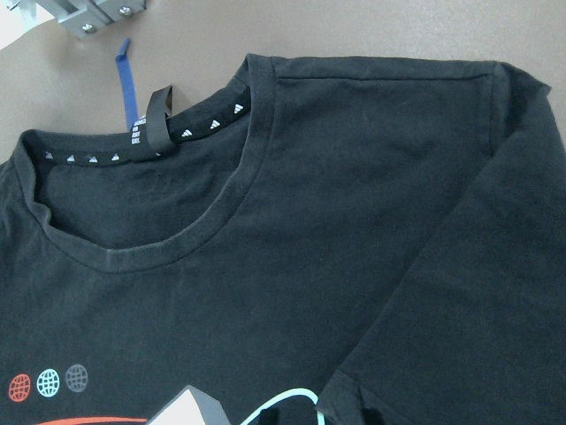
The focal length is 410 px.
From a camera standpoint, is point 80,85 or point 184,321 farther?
point 80,85

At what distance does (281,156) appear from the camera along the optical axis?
25.5 cm

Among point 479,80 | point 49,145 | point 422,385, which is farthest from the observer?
point 49,145

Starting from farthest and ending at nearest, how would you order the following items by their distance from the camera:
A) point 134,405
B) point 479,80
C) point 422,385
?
point 134,405
point 479,80
point 422,385

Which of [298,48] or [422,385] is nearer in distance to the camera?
[422,385]

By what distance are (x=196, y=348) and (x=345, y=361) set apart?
0.090 m

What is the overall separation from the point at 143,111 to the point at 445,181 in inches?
8.24

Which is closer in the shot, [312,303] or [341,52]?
[312,303]

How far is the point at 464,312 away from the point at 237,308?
0.412 feet

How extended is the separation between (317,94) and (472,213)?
115mm

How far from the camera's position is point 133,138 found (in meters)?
0.278

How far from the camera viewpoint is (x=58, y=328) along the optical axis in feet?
0.905

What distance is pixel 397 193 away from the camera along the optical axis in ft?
0.761

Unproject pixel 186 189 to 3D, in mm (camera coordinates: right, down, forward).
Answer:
(-65, -15, 270)

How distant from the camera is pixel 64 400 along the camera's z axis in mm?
266

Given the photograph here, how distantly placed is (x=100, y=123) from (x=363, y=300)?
22.6cm

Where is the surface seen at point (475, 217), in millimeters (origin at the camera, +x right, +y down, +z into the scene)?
(98, 3, 210)

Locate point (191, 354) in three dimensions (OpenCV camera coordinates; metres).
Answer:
(-0.056, 0.087, 0.248)

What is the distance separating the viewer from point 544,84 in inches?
8.57

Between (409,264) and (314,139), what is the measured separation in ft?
0.304

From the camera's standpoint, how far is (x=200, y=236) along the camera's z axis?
25.8cm

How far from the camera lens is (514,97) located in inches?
8.63

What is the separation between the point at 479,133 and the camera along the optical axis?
22.4cm
